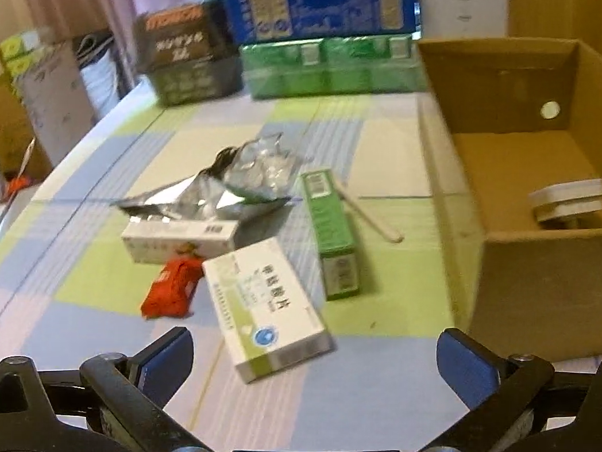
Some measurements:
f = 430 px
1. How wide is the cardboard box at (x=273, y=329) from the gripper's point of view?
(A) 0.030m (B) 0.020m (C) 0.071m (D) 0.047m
C
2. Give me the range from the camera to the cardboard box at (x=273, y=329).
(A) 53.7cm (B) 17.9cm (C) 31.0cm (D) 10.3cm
C
